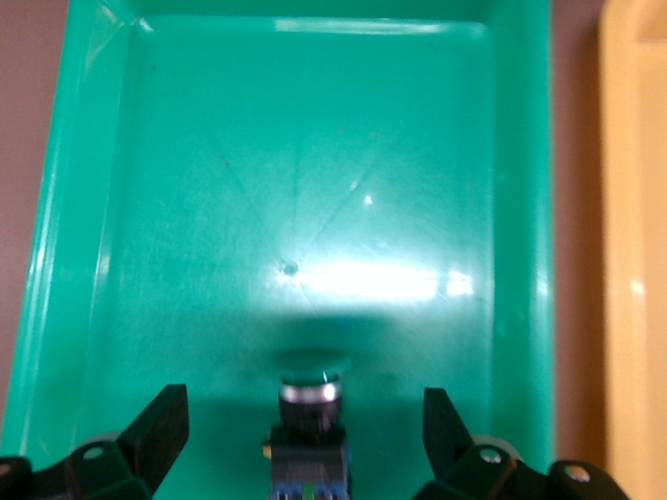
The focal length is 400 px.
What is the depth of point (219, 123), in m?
0.228
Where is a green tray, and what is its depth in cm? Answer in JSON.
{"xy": [283, 177], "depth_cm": 22.2}
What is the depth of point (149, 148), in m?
0.227
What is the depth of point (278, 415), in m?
0.206
